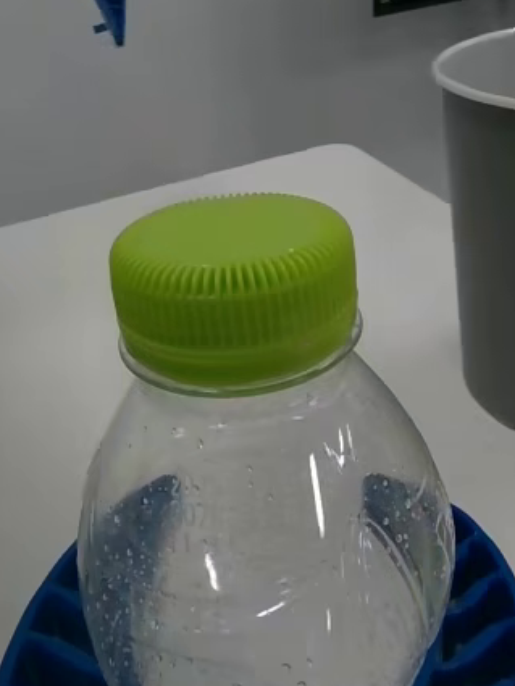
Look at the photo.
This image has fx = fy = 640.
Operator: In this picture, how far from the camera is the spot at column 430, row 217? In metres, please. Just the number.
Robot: 0.70
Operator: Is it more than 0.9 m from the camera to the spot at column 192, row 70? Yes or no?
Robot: Yes
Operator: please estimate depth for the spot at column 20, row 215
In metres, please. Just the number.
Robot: 1.64
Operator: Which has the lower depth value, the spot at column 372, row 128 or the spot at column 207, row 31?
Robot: spot at column 207, row 31
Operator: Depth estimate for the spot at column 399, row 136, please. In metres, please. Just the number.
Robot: 1.95
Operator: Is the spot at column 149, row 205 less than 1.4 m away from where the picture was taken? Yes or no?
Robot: Yes
